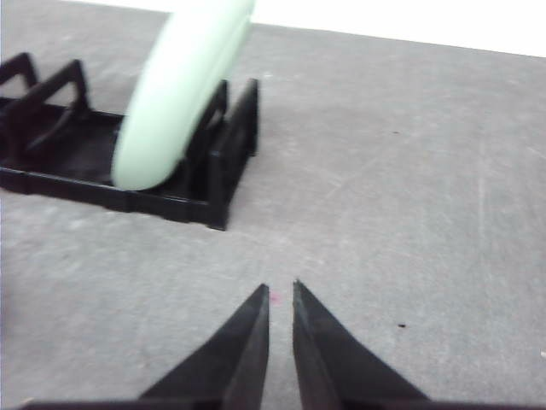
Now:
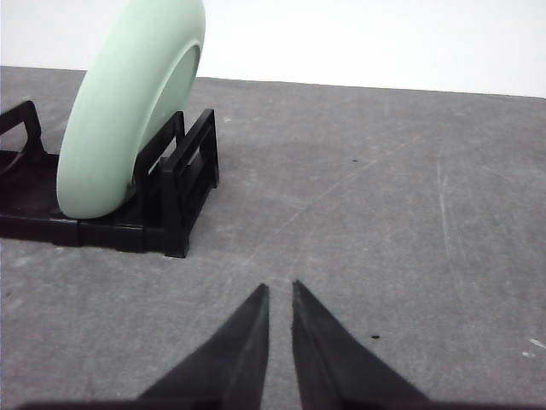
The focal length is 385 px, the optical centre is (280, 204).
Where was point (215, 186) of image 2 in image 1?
[254, 154]
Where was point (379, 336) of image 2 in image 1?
[405, 326]
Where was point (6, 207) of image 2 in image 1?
[58, 166]
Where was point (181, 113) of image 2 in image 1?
[225, 81]
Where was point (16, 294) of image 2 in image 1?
[73, 257]
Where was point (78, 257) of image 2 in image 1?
[128, 223]
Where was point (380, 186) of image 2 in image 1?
[419, 164]
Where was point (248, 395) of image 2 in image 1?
on the gripper
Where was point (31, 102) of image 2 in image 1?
[78, 61]
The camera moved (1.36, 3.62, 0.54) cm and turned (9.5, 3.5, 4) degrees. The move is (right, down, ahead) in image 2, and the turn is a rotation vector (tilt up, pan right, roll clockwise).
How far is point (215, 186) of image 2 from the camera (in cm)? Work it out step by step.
In image 1: (254, 154)
Lens distortion: small
Without the rotation = (254, 154) rotated by (-9.5, -3.5, -4) degrees = (229, 221)
Parallax in y = 221 - 186 = 35 px
Pixels from centre = 221 - 204 = 17 px
Depth = (focal length × move down - pixels from centre × move ahead) / parallax = (385 × 3.62 - 17 × 0.54) / 35 = (1393.7 - 9.18) / 35 = 1384.52 / 35 = 39.6 cm
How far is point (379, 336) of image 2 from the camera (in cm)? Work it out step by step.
In image 1: (405, 326)
Lens distortion: small
Without the rotation = (405, 326) rotated by (-9.5, -3.5, -4) degrees = (398, 389)
Parallax in y = 389 - 336 = 53 px
Pixels from centre = 389 - 204 = 185 px
Depth = (focal length × move down - pixels from centre × move ahead) / parallax = (385 × 3.62 - 185 × 0.54) / 53 = (1393.7 - 99.9) / 53 = 1293.8 / 53 = 24.4 cm
